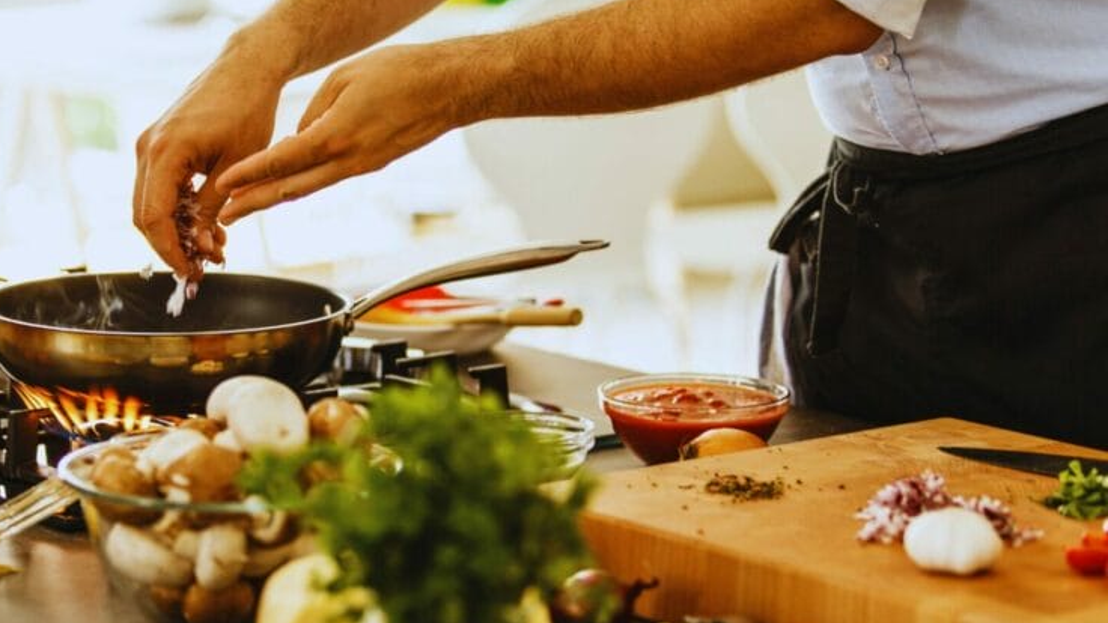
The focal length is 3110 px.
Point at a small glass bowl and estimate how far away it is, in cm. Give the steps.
Pixel: (175, 559)
Edges: (59, 471), (259, 598)
Span in pixels = √((259 − 59)² + (598 − 471)²) = 237 px
Physical span ≈ 13.9 cm
Depth = focal length × physical span ÷ span in pixels = 3110 × 13.9 ÷ 237 = 182.4 cm
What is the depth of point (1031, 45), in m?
2.40
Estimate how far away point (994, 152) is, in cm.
243.7
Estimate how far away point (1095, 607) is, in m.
1.78
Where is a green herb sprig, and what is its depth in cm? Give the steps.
Pixel: (438, 522)
Edges: (324, 443), (548, 593)
Span in pixels = √((548 − 324)² + (593 − 443)²) = 270 px
Physical span ≈ 12.8 cm
Depth = focal length × physical span ÷ span in pixels = 3110 × 12.8 ÷ 270 = 147.4 cm
